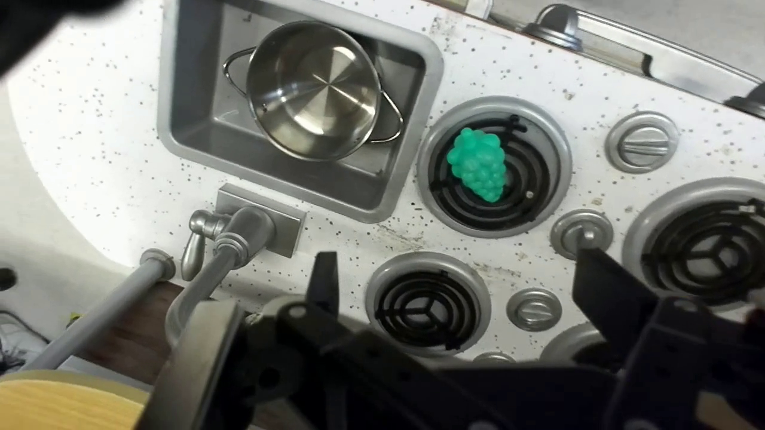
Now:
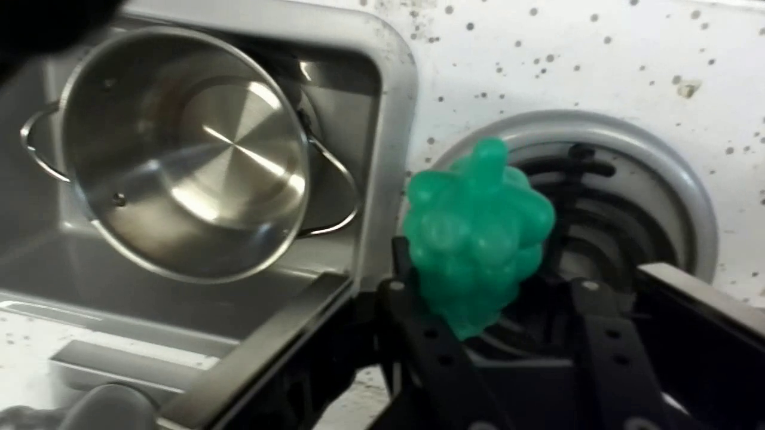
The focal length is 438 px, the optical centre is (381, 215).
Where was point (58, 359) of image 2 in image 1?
[223, 190]
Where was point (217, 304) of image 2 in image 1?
[309, 175]
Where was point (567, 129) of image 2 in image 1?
[510, 106]
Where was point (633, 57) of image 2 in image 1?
[546, 77]
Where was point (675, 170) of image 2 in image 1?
[556, 134]
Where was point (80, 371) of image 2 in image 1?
[234, 198]
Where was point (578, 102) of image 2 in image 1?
[518, 94]
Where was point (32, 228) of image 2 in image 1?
[198, 116]
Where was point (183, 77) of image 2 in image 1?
[308, 41]
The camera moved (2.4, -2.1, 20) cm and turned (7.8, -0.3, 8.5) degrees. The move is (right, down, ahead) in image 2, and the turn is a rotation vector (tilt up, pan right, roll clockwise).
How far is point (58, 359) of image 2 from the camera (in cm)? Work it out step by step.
In image 1: (223, 190)
Lens distortion: small
Without the rotation = (223, 190) rotated by (-7.8, 0.3, -8.5) degrees = (227, 273)
Disparity in x = 227 - 58 = 169 px
Pixels from centre = 227 - 381 = -154 px
Depth = (focal length * move right - pixels from centre * move ahead) / disparity = (438 * 2.4 - (-154) * 20) / 169 = (1051.2 - (-3080)) / 169 = 4131.2 / 169 = 24.4 cm
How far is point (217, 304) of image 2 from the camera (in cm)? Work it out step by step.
In image 1: (309, 175)
Lens distortion: small
Without the rotation = (309, 175) rotated by (-7.8, 0.3, -8.5) degrees = (311, 245)
Disparity in x = 311 - 217 = 94 px
Pixels from centre = 311 - 381 = -70 px
Depth = (focal length * move right - pixels from centre * move ahead) / disparity = (438 * 2.4 - (-70) * 20) / 94 = (1051.2 - (-1400)) / 94 = 2451.2 / 94 = 26.1 cm
